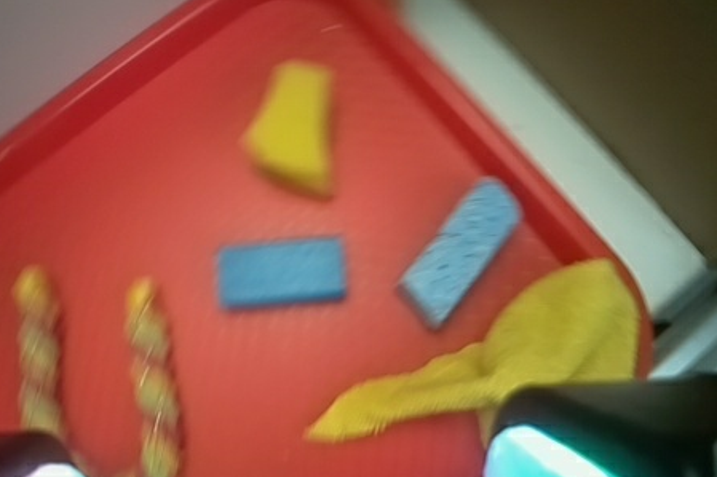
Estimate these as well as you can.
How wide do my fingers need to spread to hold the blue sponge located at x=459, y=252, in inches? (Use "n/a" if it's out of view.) Just about 1.2 in.
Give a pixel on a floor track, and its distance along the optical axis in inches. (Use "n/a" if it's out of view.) n/a
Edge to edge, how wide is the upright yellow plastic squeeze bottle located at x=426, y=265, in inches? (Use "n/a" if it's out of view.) n/a
